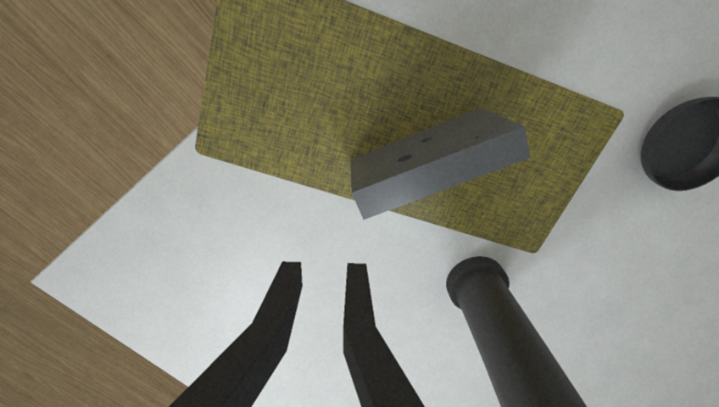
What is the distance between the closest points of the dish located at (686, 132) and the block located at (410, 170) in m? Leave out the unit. 0.196
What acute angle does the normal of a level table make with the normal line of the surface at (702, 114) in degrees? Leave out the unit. 0
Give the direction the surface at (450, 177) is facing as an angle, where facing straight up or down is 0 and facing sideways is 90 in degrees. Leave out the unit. 0
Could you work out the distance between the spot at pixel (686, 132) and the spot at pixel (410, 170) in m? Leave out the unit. 0.387
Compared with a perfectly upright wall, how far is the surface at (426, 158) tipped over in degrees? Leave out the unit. 1
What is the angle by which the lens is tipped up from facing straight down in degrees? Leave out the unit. 24
